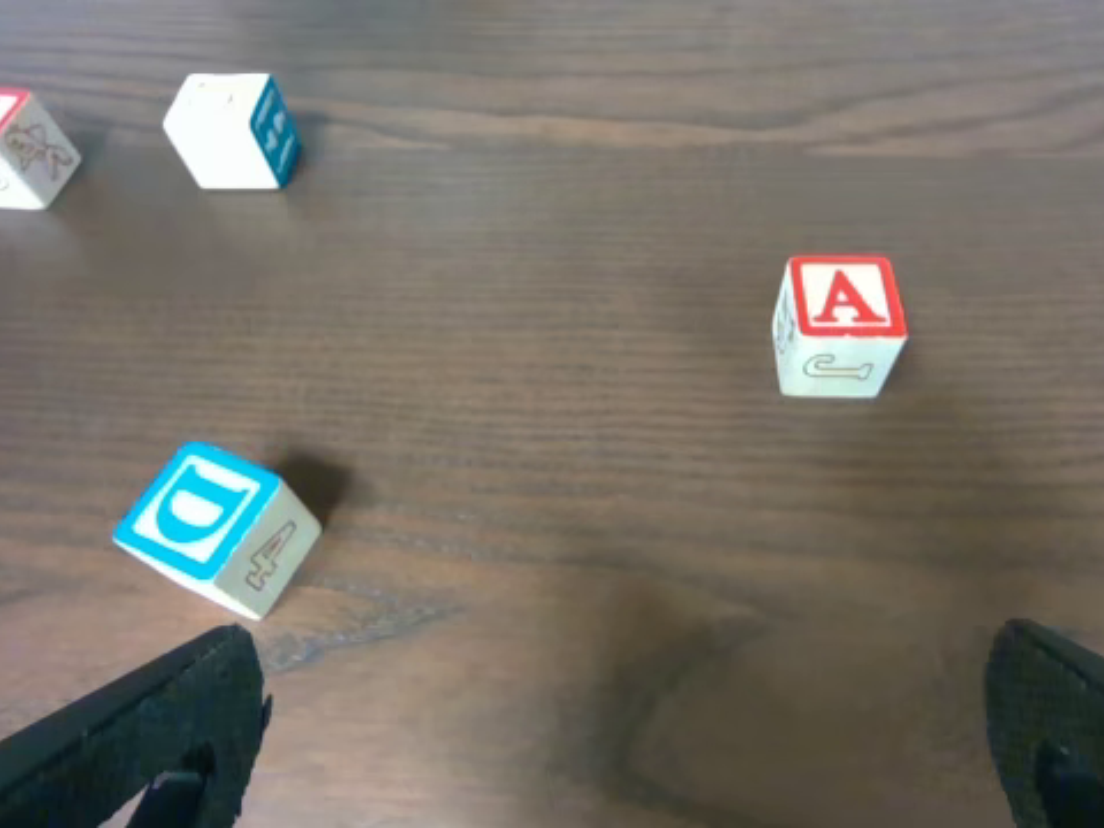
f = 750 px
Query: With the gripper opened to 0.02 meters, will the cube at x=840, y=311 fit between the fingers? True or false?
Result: False
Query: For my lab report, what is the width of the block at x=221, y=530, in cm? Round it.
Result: 4
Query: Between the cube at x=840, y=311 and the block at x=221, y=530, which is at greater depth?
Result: cube
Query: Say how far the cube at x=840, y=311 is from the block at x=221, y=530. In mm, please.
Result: 167
